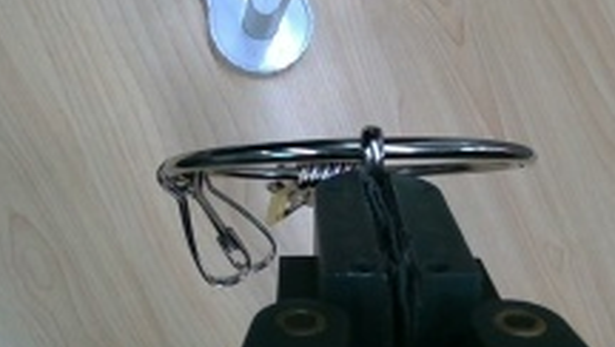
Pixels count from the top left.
Looking at the spot at pixel x=397, y=342 and the spot at pixel x=155, y=143, the one further back is the spot at pixel x=155, y=143.
Along the camera's viewing axis, the spot at pixel x=52, y=129 is 33.9 cm out.
From where the picture was taken, the spot at pixel x=496, y=231 is about 38.0 cm away.
Of the spot at pixel x=368, y=263 and the spot at pixel x=331, y=126, the more remote from the camera is the spot at pixel x=331, y=126.
The depth of the spot at pixel x=439, y=271 is 7.9 cm.
Going straight from the spot at pixel x=155, y=143 to the spot at pixel x=439, y=271 covers 28.9 cm.
The straight-line distance between the spot at pixel x=368, y=263 and the spot at pixel x=496, y=231 is 31.9 cm.
